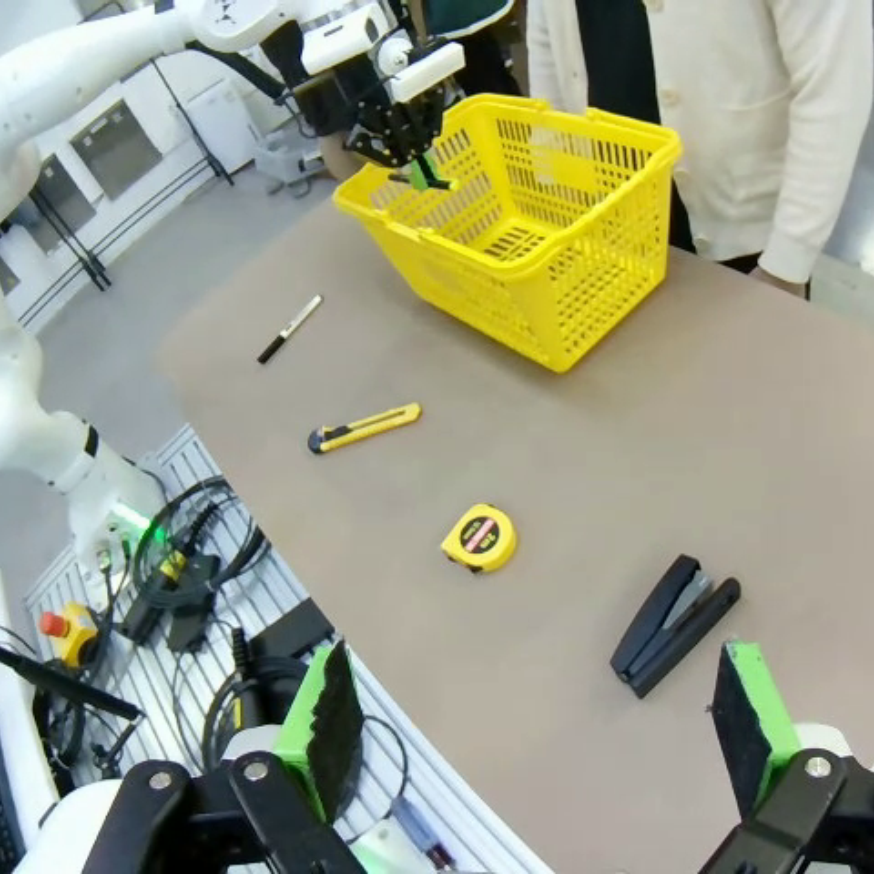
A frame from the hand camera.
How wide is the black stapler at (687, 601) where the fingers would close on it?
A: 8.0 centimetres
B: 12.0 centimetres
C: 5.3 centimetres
C
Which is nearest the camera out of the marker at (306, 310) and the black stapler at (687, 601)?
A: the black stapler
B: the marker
A
